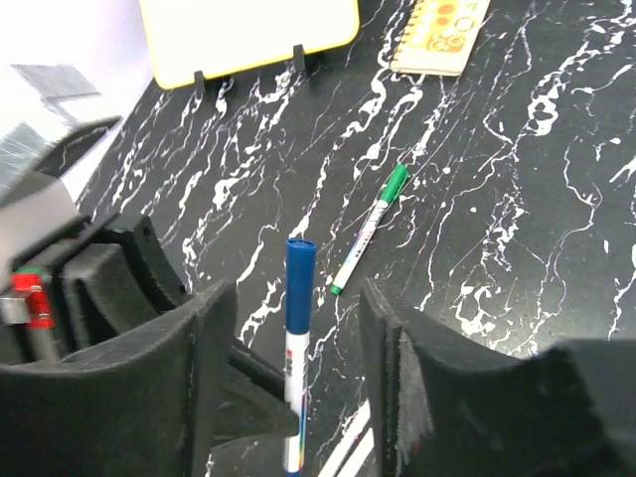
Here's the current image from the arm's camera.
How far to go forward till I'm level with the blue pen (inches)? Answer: 0.3 inches
